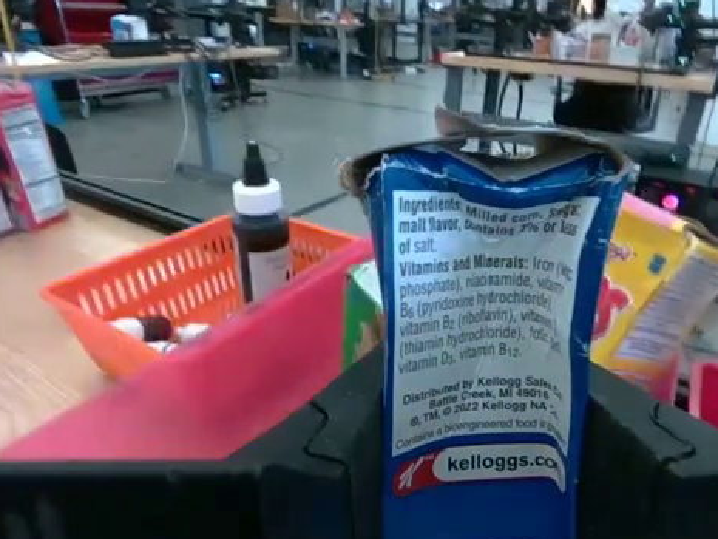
Operator: From where this photo was taken, how far away is the blue-white printed carton at <485, 326>?
Robot: 0.2 feet
Operator: Quick check: how far is pixel <167, 213> from the blue-white printed carton at <485, 326>?
Robot: 1.5 feet
Operator: What's the z-distance of pixel <649, 36> from the camera?
Robot: 7.6 feet
Operator: Estimate the true distance between pixel <150, 56> and pixel <402, 504>.
Robot: 9.1 feet
Operator: Which one is deeper in the image, pixel <402, 504> or pixel <670, 50>?
Robot: pixel <670, 50>
Operator: Which is nearer in depth, pixel <150, 56> or pixel <653, 183>?
Robot: pixel <653, 183>
Operator: Range to pixel <531, 152>?
Robot: 0.2 feet
